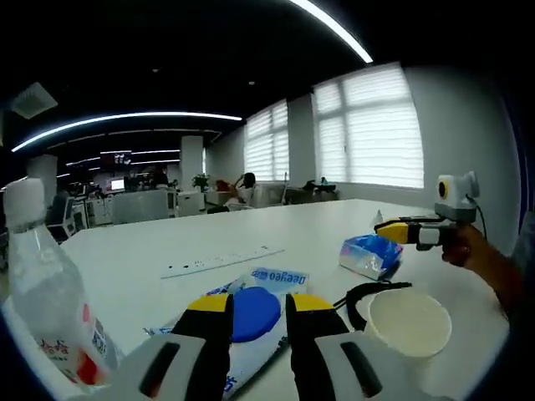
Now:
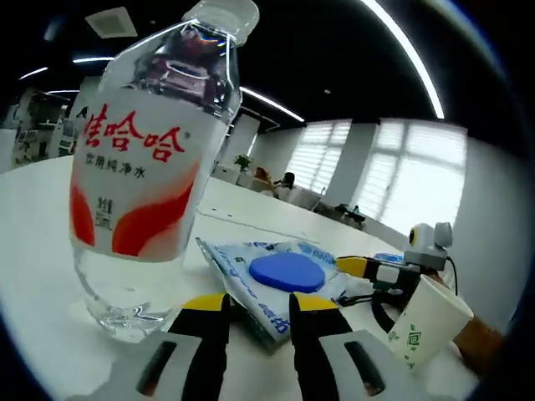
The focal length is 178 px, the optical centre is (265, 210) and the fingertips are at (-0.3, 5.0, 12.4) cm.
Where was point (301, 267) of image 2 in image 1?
[255, 305]
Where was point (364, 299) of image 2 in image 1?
[342, 302]
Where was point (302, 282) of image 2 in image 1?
[256, 325]
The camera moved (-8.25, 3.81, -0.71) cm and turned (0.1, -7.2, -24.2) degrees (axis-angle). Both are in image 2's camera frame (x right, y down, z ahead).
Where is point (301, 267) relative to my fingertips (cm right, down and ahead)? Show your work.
Same point in image 1: (255, 305)
Lens distortion: too large to triangulate
Estimated depth ≈ 19.1 cm
Right of the camera ≈ 4.1 cm
Down from the camera ≈ 6.5 cm
Offset = (right, down, depth) − fingertips = (4.1, 6.5, 19.1) − (-0.3, 5.0, 12.4) = (4.4, 1.5, 6.7) cm
Would the fingertips close on that exact spot? no
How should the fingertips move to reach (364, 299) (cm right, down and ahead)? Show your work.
Same point in image 1: (342, 302)
Lens distortion: too large to triangulate
Estimated depth ≈ 20.0 cm
Right of the camera ≈ 14.2 cm
Down from the camera ≈ 12.7 cm
Offset = (right, down, depth) − fingertips = (14.2, 12.7, 20.0) − (-0.3, 5.0, 12.4) = (14.5, 7.7, 7.6) cm
Would the fingertips close on that exact spot? no
